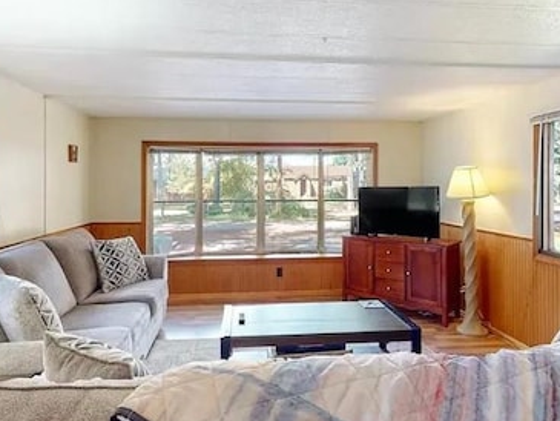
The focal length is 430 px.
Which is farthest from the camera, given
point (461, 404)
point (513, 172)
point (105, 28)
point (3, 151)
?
point (513, 172)

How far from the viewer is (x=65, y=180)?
4223 millimetres

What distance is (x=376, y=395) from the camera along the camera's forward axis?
804 mm

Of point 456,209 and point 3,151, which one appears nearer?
point 3,151

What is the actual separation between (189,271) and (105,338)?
262 cm

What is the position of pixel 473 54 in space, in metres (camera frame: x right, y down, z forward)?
(1.20, -0.97, 2.77)

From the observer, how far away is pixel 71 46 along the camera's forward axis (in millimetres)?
2469

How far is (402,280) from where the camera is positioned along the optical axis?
4.49 meters

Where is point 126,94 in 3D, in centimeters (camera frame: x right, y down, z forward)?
(-136, -102, 375)

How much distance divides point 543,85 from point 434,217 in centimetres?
154

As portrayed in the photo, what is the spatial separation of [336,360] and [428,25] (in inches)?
76.6

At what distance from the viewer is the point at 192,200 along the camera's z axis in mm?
5134

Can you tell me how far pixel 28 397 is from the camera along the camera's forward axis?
84cm

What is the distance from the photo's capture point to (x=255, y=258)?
5.06 metres

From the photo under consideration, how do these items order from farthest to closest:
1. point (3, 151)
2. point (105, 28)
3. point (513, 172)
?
point (513, 172), point (3, 151), point (105, 28)

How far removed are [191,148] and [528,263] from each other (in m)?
3.58

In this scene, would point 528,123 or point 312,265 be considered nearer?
point 528,123

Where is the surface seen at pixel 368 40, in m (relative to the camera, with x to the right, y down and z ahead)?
(0.50, -0.96, 2.48)

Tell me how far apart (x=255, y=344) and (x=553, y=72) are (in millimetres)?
2840

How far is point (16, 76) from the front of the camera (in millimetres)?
3101

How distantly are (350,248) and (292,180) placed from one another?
1112mm

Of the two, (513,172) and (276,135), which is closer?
(513,172)

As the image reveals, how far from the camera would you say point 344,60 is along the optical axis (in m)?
2.85
